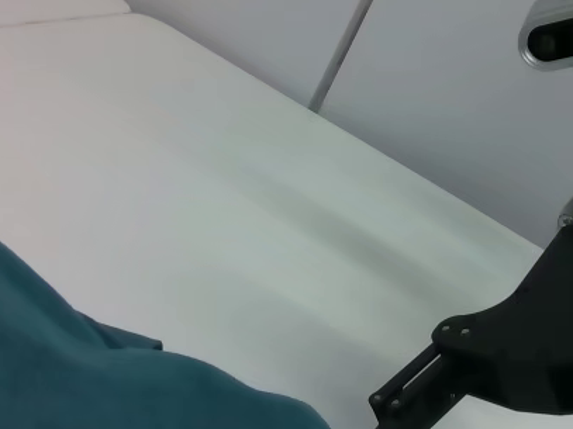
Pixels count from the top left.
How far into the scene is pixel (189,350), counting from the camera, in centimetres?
40.7 cm
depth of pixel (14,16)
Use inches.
26.7 in
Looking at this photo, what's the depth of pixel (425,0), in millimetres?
771 mm
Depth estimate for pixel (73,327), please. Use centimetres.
30.8 cm
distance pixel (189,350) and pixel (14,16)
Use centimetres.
38.2 cm
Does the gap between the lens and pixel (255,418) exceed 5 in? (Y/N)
Y
